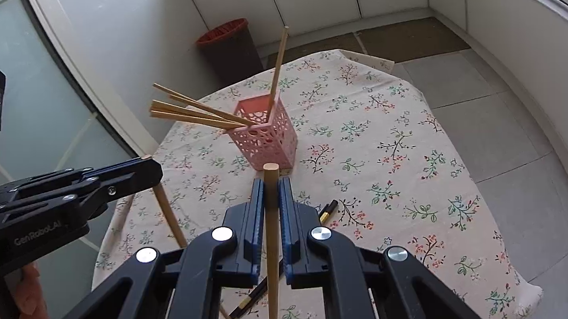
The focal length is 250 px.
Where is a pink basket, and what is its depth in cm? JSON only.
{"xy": [263, 142], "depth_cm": 35.3}
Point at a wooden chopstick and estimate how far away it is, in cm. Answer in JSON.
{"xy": [224, 124], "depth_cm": 33.3}
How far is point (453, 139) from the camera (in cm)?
55.8
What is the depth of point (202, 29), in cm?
120.4
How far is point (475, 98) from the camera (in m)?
0.61
